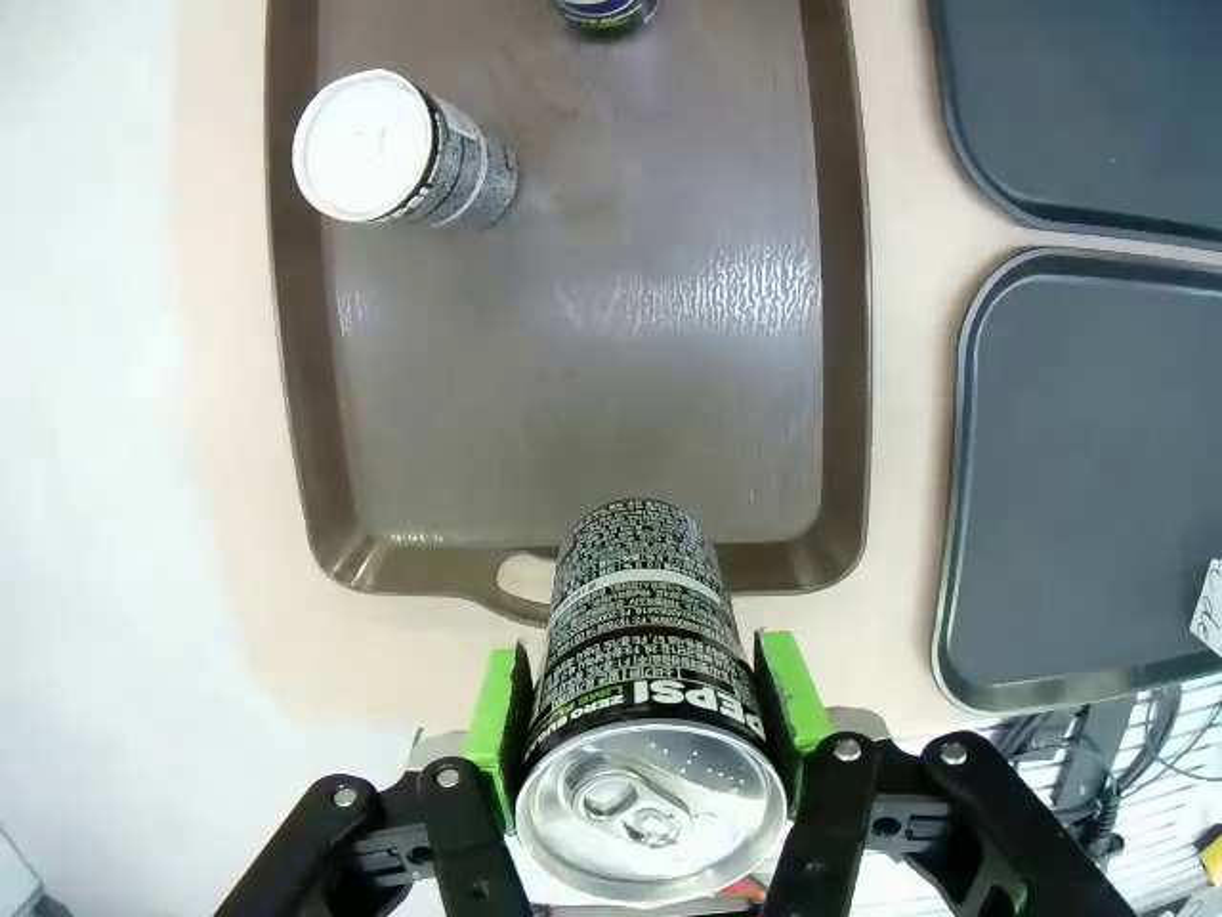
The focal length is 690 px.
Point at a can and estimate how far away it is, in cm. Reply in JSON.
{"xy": [652, 801], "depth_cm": 11.0}
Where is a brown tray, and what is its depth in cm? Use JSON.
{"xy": [655, 333], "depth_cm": 32.2}
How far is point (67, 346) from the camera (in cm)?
35.3
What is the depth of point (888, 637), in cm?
36.3
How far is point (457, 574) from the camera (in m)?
0.36
